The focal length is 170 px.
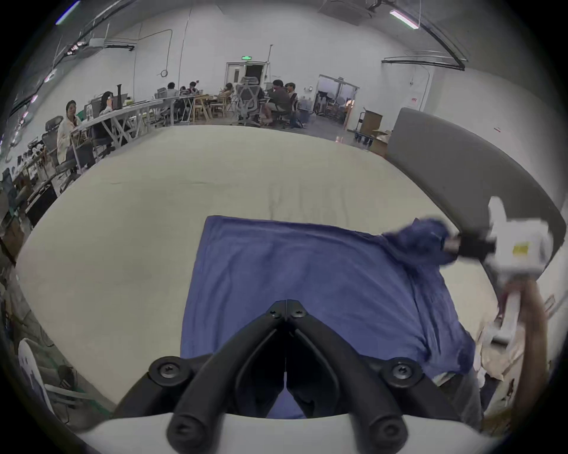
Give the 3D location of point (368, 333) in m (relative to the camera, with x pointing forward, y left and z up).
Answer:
(0.213, -0.134, -0.170)

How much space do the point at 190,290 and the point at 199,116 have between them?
515.1 cm

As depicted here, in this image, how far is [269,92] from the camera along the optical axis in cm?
314.8

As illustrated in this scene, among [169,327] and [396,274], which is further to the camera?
[396,274]

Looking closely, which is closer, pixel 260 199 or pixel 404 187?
pixel 260 199

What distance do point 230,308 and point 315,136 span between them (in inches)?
177.61

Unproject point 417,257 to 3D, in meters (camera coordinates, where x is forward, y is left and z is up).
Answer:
(0.316, -0.316, -0.070)

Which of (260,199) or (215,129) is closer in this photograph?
(260,199)

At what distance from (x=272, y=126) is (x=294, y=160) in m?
3.816

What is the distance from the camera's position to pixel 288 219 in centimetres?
39.4

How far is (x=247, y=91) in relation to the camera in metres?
2.636

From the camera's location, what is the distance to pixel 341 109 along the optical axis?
5.682 meters

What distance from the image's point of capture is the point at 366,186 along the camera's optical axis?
64.4 cm

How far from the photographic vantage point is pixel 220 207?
382 millimetres

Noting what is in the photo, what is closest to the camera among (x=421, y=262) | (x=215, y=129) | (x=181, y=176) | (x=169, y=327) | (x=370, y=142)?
(x=169, y=327)

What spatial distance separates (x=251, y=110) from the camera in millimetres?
2975

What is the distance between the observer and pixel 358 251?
0.350 metres

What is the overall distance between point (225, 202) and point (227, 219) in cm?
6.7

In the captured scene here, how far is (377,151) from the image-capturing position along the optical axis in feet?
12.725

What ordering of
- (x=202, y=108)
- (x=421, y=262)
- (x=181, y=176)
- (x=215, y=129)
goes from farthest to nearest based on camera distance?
(x=202, y=108)
(x=215, y=129)
(x=181, y=176)
(x=421, y=262)

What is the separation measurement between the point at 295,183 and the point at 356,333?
0.453 meters

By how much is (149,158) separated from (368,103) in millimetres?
8012

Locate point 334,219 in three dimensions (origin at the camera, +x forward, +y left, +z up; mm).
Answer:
(427, -130, 22)
